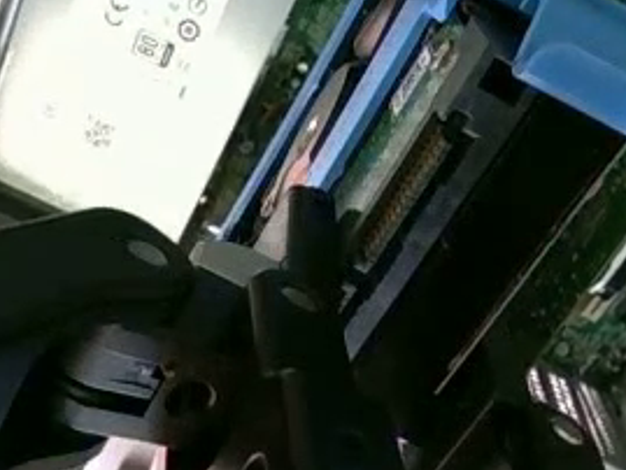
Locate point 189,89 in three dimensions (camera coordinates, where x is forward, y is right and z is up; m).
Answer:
(0.306, -0.040, 0.046)

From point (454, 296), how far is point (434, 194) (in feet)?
0.049

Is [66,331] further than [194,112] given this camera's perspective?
No

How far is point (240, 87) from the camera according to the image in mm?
305

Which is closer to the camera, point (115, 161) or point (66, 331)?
point (66, 331)

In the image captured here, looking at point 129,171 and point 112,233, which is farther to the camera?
point 129,171

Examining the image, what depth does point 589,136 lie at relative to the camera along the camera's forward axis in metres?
0.125

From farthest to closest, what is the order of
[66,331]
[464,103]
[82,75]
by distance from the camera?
[82,75] > [464,103] > [66,331]

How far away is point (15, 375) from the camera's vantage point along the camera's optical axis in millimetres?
93

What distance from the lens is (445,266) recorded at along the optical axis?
13.2 centimetres

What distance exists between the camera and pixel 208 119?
310mm

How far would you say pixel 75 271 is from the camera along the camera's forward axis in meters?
0.100

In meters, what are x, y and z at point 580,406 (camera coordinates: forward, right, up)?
(0.475, 0.140, -0.090)

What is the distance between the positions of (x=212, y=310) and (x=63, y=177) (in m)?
0.222

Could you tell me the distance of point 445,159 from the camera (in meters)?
0.130

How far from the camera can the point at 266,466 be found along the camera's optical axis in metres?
0.087

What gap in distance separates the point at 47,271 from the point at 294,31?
14.02 inches

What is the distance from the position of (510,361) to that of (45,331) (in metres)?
0.071

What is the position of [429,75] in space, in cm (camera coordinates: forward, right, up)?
(14.2, 1.7, 2.4)

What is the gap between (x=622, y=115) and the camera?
119 millimetres

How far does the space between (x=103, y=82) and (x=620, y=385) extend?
1.098 feet

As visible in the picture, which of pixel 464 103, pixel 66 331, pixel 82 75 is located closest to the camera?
pixel 66 331

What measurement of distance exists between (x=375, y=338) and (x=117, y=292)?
46 millimetres
